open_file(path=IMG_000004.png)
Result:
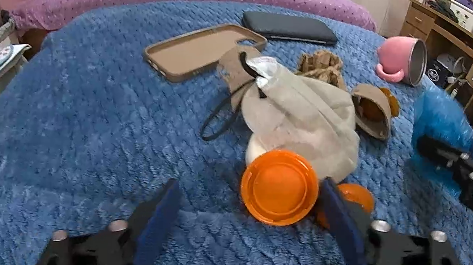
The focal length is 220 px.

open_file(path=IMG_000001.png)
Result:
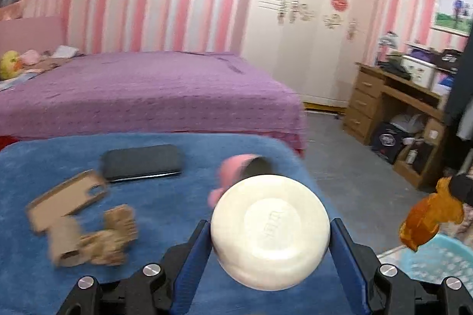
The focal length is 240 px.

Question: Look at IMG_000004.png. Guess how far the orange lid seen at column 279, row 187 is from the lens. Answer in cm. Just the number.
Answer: 11.2

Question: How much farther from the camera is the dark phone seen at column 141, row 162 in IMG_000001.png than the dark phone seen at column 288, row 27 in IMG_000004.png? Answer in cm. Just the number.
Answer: 5.3

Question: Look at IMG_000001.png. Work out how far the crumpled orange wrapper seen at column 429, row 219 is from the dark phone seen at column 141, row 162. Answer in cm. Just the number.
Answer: 41.1

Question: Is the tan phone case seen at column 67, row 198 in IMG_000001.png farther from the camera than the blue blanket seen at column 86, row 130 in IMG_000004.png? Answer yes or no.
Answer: Yes.

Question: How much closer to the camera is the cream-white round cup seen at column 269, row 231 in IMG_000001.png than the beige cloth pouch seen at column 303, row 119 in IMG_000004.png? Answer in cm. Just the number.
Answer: 2.4

